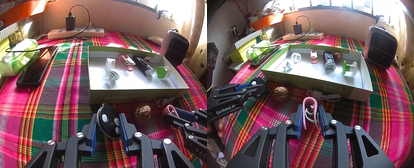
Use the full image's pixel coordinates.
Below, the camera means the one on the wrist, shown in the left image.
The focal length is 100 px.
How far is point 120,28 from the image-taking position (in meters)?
0.50

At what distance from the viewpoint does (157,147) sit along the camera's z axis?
0.06 meters

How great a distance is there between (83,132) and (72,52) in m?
0.25

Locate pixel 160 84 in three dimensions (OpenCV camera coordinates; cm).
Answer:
(14.3, 0.0, 21.3)

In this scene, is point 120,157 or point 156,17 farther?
point 156,17

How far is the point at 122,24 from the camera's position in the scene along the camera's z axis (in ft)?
1.57

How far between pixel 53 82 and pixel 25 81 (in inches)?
2.71

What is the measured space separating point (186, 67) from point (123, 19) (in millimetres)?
431

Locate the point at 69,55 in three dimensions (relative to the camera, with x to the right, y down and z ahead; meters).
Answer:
(-0.094, -0.080, 0.251)

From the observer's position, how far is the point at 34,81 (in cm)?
16.0

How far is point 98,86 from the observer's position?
181mm

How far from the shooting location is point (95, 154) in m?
0.10

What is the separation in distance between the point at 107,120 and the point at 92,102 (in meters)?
0.05

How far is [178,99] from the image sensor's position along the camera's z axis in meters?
0.19

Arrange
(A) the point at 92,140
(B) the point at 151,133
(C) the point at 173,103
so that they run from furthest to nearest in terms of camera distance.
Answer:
1. (C) the point at 173,103
2. (B) the point at 151,133
3. (A) the point at 92,140

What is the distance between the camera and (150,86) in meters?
0.20

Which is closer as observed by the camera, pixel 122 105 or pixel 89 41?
pixel 122 105
